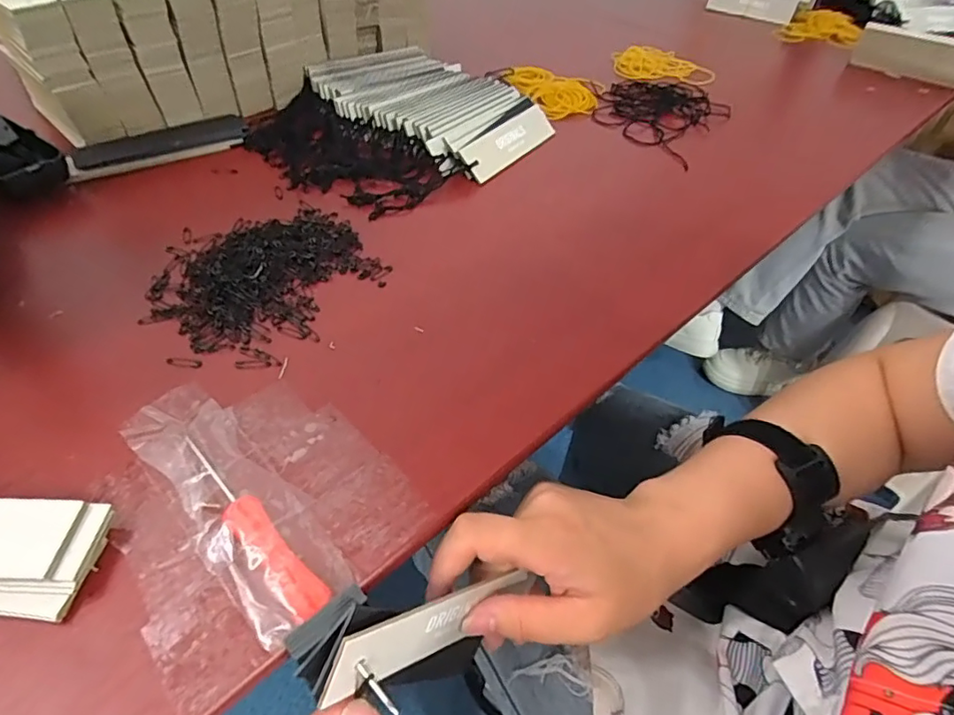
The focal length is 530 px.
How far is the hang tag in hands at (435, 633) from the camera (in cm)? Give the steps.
Endpoints: (324, 684), (528, 573)
Actual size ≈ 10.0 cm
Apparent size = √((528 - 324)² + (684 - 573)²) = 232 px
Depth = focal length · actual size / apparent size = 530 · 10.0 / 232 = 22.8 cm
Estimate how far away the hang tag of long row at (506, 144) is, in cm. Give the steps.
Endpoints: (468, 168), (548, 119)
Actual size ≈ 8.4 cm
Apparent size = √((548 - 468)² + (168 - 119)²) = 94 px
Depth = focal length · actual size / apparent size = 530 · 8.4 / 94 = 47.4 cm
